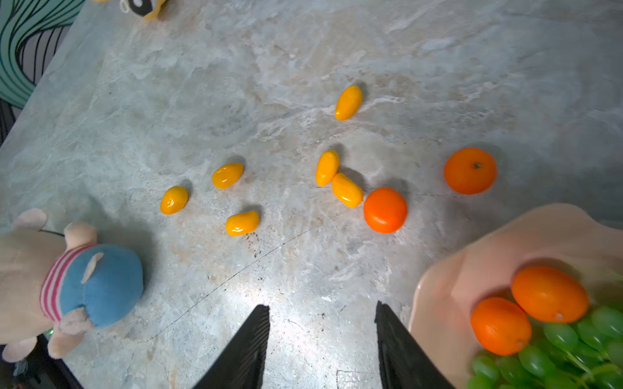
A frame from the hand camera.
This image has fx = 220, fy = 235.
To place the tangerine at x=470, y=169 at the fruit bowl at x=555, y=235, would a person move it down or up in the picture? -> down
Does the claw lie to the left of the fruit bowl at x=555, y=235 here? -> yes
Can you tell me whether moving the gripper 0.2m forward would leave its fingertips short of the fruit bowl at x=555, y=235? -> no
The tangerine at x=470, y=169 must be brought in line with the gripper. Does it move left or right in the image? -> left
